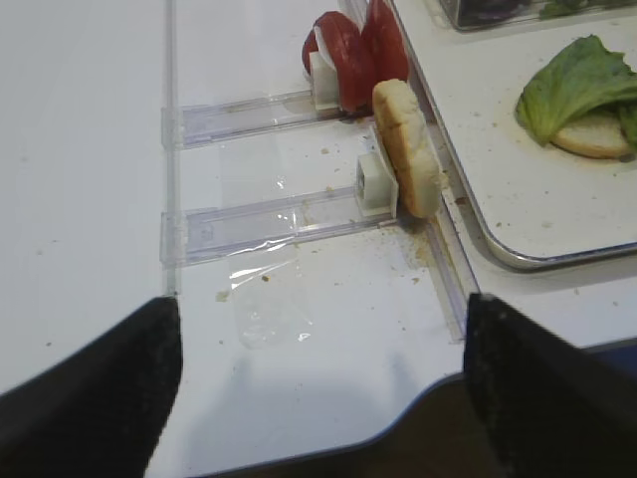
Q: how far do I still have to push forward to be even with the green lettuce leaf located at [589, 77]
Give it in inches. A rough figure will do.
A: 10 in.
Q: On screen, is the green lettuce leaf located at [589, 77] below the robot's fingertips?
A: No.
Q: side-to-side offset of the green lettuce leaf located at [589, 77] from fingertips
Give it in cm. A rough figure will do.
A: Right: 19 cm.
